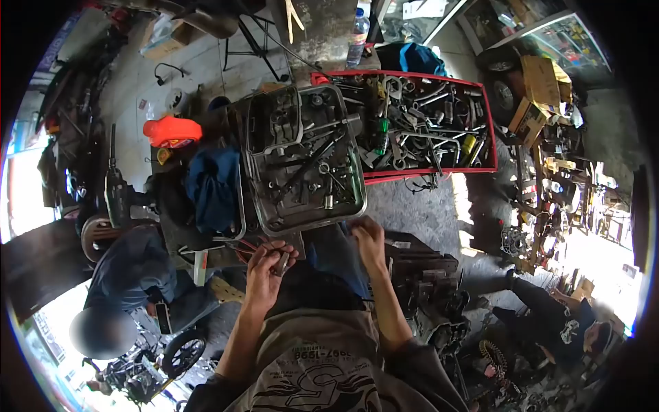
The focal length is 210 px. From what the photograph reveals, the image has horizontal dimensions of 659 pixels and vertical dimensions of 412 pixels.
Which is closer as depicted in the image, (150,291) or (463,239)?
(150,291)

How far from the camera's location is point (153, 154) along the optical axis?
1.806 feet

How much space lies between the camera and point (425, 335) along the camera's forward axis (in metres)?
0.493

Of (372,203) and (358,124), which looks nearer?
(358,124)

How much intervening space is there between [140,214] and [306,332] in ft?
4.745

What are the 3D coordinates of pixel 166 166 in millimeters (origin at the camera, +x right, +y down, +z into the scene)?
(-536, -174, 554)

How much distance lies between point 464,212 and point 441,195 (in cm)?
24.0

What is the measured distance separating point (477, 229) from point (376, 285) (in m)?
1.425

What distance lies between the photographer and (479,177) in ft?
4.008

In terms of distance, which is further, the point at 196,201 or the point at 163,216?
the point at 163,216

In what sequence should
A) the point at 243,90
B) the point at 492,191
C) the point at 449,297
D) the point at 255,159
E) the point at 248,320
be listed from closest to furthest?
the point at 248,320, the point at 255,159, the point at 449,297, the point at 243,90, the point at 492,191

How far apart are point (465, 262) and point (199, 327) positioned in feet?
7.412

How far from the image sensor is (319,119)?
55.0 centimetres

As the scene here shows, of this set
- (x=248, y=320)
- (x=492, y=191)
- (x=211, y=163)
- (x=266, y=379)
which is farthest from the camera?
(x=492, y=191)

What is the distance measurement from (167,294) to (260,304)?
81.6 cm

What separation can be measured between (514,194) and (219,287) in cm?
224.7

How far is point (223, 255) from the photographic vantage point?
2.012 feet

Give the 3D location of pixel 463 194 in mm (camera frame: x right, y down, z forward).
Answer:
(987, -167, 1262)

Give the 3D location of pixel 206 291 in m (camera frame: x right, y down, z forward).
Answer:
(-0.637, 0.398, 0.959)

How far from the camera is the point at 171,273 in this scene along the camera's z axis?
0.829m

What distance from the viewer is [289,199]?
580 mm

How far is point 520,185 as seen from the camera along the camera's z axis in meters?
1.082

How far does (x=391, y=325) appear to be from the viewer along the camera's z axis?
36.9 cm
